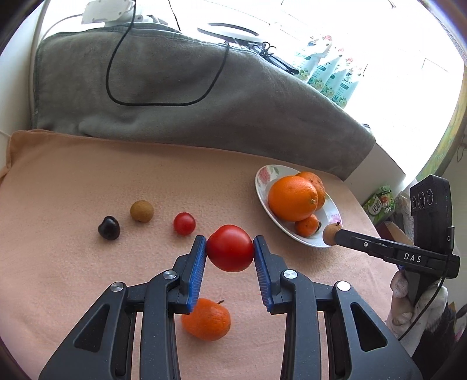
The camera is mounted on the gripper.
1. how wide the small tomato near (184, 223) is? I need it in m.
0.026 m
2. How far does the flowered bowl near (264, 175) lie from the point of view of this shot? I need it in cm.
30.1 cm
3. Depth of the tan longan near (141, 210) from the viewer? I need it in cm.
17.8 cm
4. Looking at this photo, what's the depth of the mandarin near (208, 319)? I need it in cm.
11.0 cm
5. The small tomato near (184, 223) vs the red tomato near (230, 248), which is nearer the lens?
The red tomato
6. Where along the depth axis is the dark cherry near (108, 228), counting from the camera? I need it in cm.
15.0 cm
